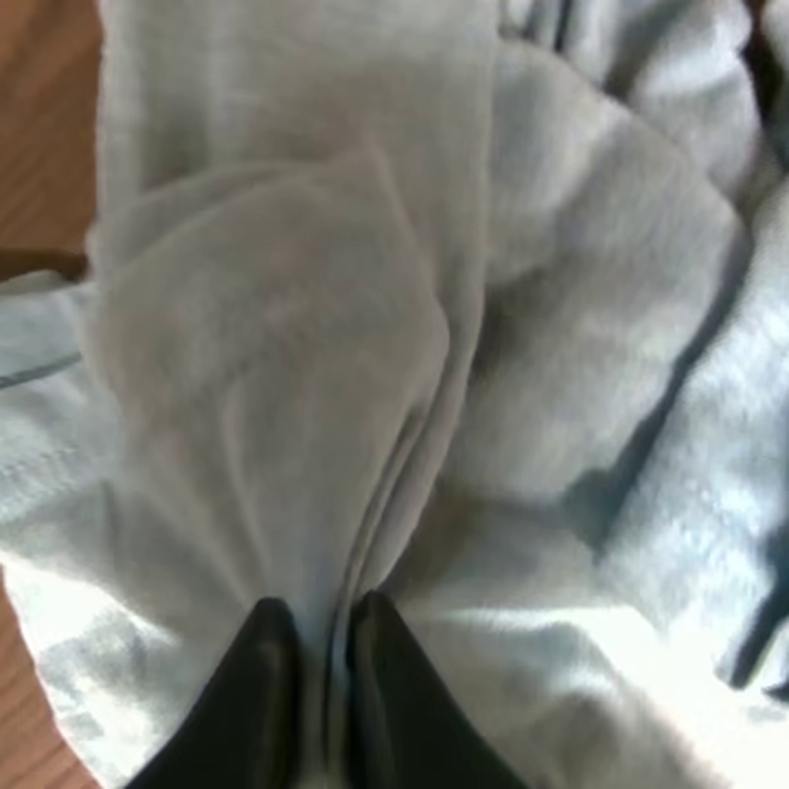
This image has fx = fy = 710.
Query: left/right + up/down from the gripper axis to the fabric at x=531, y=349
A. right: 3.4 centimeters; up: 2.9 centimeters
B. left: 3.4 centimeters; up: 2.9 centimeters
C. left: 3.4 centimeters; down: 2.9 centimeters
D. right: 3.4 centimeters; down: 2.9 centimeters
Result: A.
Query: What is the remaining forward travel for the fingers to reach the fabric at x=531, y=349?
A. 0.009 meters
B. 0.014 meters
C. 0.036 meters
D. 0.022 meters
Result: C.
